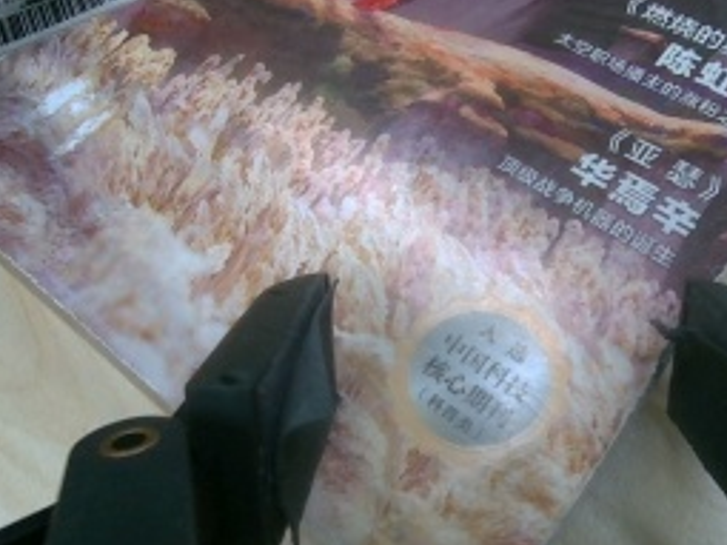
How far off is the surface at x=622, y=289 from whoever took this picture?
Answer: 10.6 centimetres.
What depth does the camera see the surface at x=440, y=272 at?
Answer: 11.4 centimetres.
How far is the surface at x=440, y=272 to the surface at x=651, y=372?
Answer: 4.1 centimetres.
